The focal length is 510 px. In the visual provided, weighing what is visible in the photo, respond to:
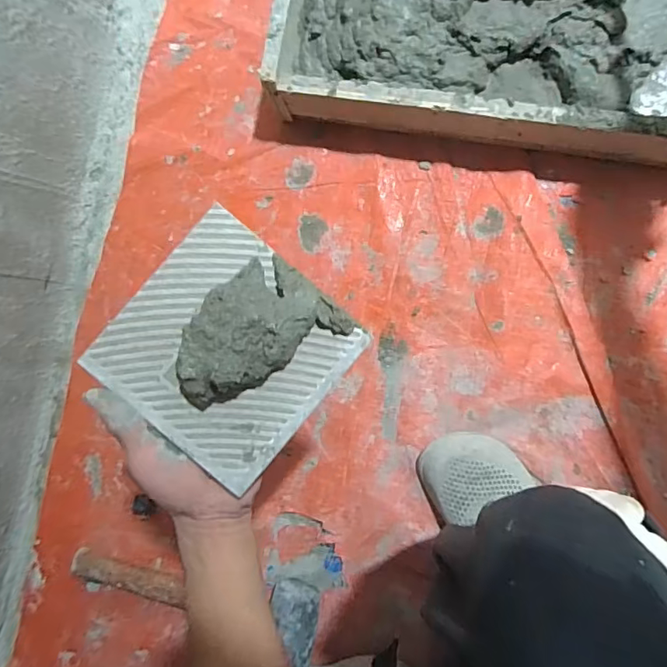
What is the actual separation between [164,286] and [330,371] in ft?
0.436

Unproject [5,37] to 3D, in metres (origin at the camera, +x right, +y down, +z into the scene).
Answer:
(-0.351, -0.318, 0.544)

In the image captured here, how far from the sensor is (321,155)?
674 millimetres

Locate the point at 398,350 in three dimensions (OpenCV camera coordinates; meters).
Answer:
(0.087, 0.021, 0.663)

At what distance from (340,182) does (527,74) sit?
0.861ft

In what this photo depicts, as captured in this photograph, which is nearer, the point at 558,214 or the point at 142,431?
the point at 142,431

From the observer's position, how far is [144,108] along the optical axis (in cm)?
70.1

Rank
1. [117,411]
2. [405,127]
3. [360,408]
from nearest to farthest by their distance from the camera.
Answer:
1. [117,411]
2. [405,127]
3. [360,408]

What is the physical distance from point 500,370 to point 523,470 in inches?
4.87

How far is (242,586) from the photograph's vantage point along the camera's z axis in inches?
14.65

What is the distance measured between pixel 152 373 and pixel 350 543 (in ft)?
1.361

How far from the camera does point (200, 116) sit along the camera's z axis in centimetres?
69.7

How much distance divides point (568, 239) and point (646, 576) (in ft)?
1.591

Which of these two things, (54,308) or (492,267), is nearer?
(492,267)

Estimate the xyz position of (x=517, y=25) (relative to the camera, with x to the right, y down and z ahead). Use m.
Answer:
(0.214, -0.357, 0.565)

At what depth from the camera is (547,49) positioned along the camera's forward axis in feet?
1.873

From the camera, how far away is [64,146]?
660mm

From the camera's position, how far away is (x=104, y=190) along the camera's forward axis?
0.735m

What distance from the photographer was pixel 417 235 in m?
0.649

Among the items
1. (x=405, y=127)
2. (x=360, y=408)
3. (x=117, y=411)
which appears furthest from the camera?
(x=360, y=408)

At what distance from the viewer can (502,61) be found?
584mm

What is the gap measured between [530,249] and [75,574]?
771 millimetres

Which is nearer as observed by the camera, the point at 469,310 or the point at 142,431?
the point at 142,431
